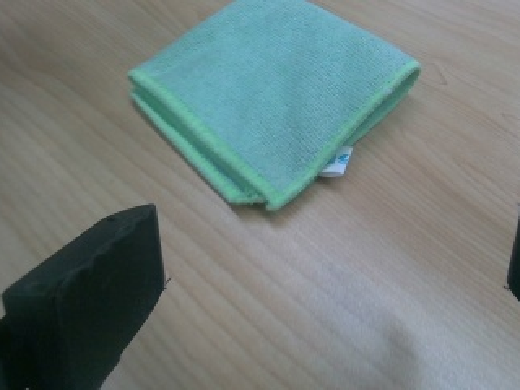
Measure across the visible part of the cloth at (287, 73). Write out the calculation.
Real size: about 12.1 cm
Edge pixels: (190, 164), (346, 19)
Size in the image = sqrt((346 - 190)^2 + (164 - 19)^2) = 213 px
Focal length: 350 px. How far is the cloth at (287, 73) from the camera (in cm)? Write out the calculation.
Depth = focal length * real size / size in the image = 350 * 12.1 / 213 = 19.9 cm
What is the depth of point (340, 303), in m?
0.155
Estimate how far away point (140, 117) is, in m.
0.211
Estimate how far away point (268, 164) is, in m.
0.173
